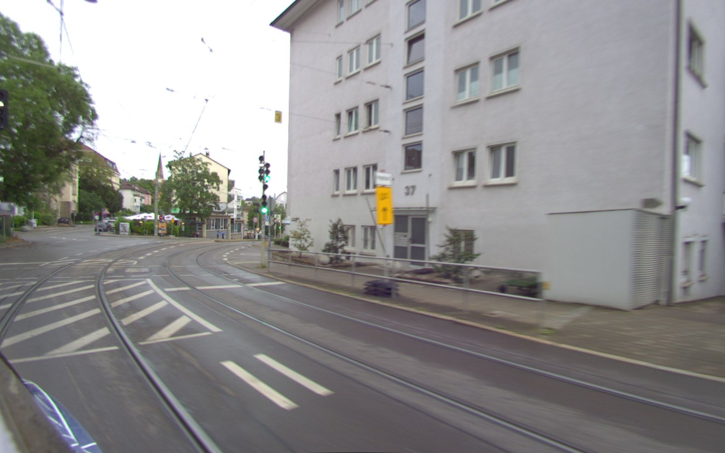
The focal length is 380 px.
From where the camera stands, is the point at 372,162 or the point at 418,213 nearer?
the point at 418,213

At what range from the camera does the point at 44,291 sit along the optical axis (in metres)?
9.14

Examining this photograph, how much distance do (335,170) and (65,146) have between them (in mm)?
26572

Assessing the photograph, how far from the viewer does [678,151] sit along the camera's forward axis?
347 inches

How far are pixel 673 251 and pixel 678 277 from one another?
601mm

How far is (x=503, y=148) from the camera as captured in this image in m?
12.8

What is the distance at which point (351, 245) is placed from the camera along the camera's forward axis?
1824cm

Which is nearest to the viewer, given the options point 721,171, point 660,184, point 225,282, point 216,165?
point 660,184

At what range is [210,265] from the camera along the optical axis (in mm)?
17484

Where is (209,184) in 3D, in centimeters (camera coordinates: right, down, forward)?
(-2598, -696, 6613)

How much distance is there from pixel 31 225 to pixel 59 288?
223 ft

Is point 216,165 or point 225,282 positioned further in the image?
point 216,165

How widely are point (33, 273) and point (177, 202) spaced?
2535 inches

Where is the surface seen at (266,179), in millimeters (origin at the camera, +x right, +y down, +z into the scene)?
(-4062, -1979, 16904)

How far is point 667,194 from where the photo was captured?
28.4ft

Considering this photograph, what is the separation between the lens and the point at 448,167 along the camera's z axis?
13569 millimetres

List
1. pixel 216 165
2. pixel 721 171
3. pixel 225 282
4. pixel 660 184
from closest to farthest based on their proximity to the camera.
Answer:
pixel 660 184
pixel 225 282
pixel 721 171
pixel 216 165

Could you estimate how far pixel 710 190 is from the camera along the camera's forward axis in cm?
1142

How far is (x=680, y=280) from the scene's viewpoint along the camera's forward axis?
8878 millimetres

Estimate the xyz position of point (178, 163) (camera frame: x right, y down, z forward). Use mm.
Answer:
(-29572, -10021, 62543)

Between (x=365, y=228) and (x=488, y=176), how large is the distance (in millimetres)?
6770

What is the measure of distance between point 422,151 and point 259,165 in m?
7.15
